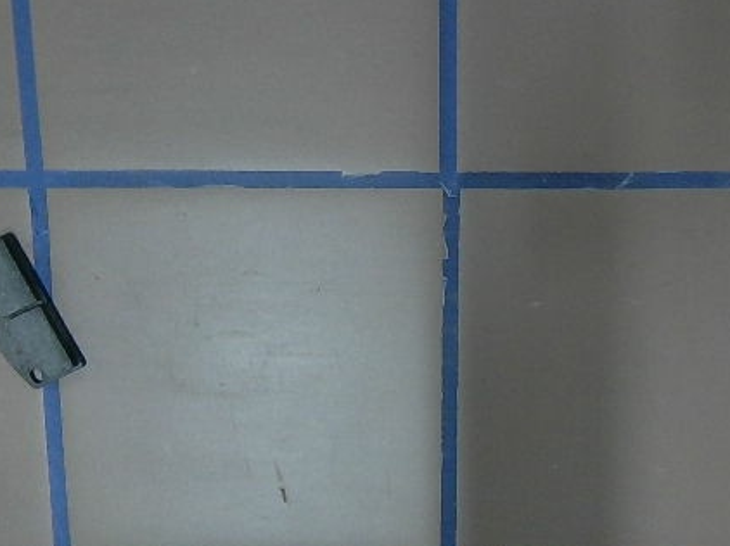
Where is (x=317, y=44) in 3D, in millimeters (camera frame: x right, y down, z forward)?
(-27, -130, 467)

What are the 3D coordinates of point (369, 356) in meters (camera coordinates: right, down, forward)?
(0.003, 0.051, 0.489)

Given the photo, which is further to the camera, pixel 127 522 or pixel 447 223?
pixel 127 522

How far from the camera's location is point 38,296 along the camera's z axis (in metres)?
0.491

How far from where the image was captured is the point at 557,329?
478mm

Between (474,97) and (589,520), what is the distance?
0.272 m

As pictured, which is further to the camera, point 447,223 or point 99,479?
point 99,479

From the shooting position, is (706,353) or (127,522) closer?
(706,353)

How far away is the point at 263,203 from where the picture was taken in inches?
18.92

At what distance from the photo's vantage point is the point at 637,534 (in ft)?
1.613

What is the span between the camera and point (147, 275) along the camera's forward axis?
491 mm

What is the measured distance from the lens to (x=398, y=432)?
1.619ft

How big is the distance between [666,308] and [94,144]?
13.83 inches

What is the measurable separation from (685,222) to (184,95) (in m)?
0.302

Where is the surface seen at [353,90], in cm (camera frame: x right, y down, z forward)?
(-0.6, -10.5, 46.8)

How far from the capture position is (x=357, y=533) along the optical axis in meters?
0.504

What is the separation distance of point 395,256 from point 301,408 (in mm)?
110

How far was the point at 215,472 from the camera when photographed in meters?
0.505

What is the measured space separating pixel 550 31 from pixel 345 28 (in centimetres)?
11.8

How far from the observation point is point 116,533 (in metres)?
0.514

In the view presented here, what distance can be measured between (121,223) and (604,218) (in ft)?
0.934
